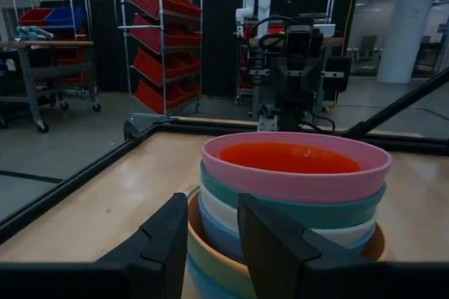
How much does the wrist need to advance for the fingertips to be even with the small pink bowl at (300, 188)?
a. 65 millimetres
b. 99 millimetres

a

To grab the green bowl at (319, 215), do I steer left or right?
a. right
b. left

a

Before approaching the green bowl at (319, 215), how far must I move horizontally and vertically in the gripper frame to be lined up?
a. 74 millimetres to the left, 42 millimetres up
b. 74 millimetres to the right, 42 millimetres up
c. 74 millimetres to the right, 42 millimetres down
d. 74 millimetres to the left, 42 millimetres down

c

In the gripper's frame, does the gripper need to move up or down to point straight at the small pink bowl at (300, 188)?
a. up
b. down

b

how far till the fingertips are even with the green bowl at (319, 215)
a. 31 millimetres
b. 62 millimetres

b

